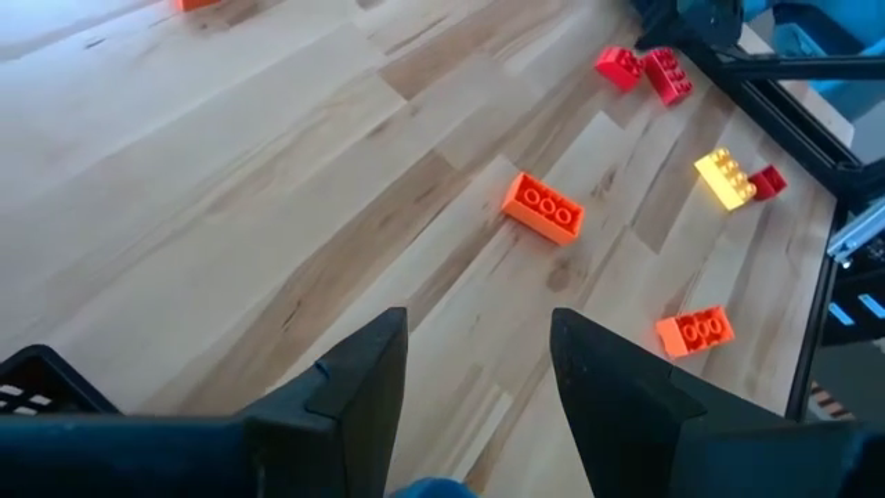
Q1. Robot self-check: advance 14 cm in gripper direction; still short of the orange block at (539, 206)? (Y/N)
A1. Y.

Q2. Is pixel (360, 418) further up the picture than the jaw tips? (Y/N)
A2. N.

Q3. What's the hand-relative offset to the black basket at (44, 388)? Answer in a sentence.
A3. Relative to the gripper's fingertips, the black basket at (44, 388) is positioned 20.0 cm to the left, 7.6 cm down and 7.8 cm forward.

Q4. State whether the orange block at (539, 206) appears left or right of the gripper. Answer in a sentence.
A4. Relative to the end effector, the orange block at (539, 206) falls on the right.

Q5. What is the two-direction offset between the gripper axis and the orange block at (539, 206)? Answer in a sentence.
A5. Move the gripper 6.7 cm to the right and 3.5 cm down.

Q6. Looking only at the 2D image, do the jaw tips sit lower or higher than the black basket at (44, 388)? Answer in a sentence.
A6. In the 2D image, the jaw tips appear higher than the black basket at (44, 388).

